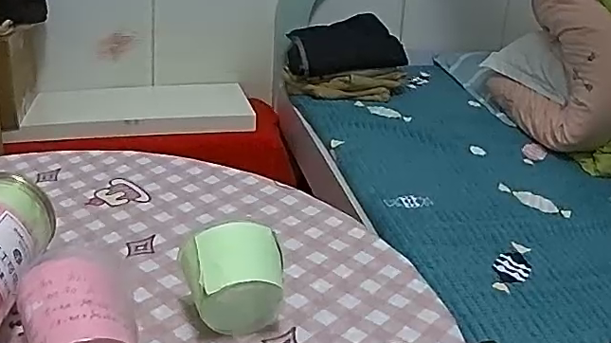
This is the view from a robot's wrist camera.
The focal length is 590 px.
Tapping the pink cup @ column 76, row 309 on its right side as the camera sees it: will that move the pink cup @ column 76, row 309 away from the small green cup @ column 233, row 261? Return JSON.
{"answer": "yes"}
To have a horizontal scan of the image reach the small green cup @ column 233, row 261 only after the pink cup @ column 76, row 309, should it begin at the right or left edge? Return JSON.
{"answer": "left"}
